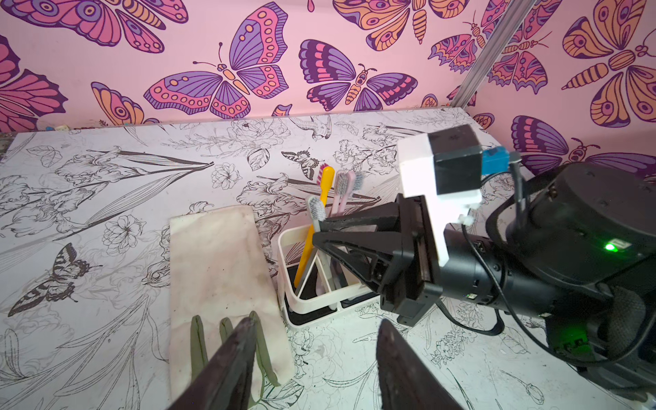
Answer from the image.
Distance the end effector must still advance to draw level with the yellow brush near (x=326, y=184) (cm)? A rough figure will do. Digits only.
15
